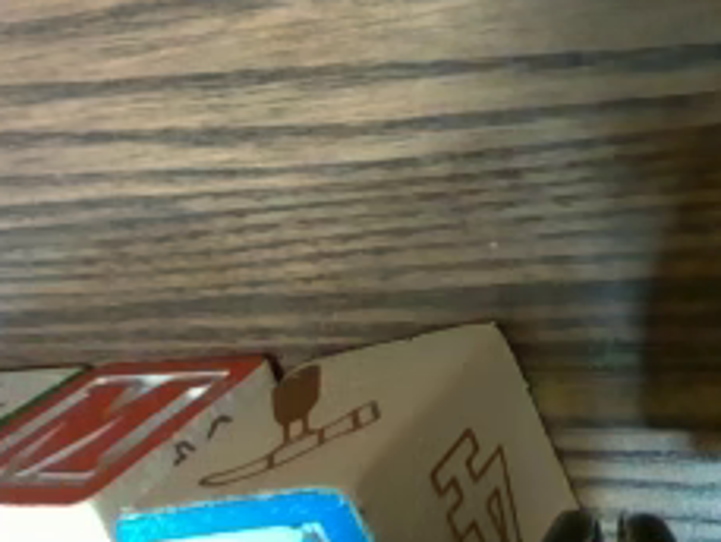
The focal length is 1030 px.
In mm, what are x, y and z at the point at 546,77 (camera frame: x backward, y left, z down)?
(-95, -18, -18)

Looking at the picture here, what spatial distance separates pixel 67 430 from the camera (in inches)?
4.99

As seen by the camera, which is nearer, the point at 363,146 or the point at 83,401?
the point at 363,146

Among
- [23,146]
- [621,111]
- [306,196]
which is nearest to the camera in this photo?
[621,111]

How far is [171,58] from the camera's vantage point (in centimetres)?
11.8

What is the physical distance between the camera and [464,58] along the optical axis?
0.10 meters

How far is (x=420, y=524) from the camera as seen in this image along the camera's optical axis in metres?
0.10

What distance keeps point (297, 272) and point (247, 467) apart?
1.09 inches

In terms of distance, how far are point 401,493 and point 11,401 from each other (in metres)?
0.07

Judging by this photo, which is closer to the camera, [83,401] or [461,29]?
[461,29]

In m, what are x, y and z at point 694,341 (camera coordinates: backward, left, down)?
(-0.098, -0.033, 0.007)

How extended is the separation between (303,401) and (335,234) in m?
0.02

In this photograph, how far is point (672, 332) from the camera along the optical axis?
0.10 m

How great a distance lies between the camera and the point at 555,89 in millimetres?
95

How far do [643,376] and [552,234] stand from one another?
0.058 feet

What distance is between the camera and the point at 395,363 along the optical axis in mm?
112

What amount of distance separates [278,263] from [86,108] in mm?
29

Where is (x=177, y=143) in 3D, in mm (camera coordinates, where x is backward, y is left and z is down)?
(-123, 20, -15)

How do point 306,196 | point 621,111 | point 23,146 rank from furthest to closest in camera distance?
point 23,146 > point 306,196 > point 621,111

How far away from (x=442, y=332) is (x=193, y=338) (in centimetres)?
3.5

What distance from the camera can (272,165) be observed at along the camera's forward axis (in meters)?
0.12

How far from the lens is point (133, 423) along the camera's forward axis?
12.2 cm
